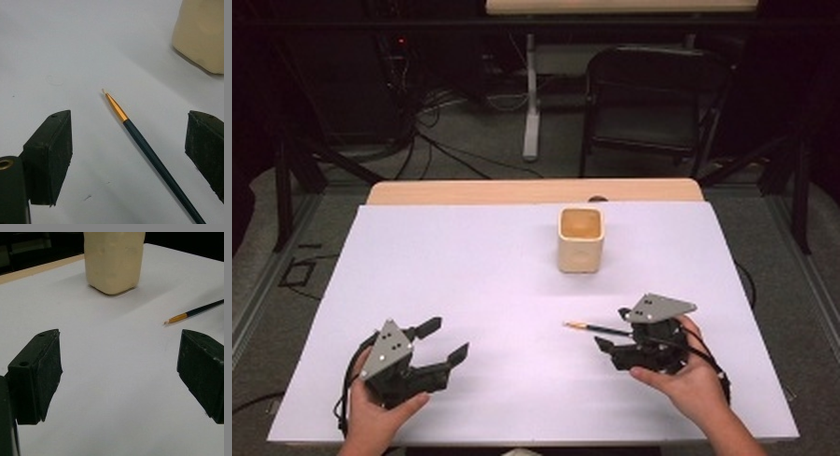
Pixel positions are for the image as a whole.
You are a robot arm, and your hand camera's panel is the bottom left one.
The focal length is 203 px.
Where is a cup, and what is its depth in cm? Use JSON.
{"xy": [114, 260], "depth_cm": 31.5}
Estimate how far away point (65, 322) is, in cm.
30.2
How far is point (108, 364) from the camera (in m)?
0.235
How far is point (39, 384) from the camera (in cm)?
7.6
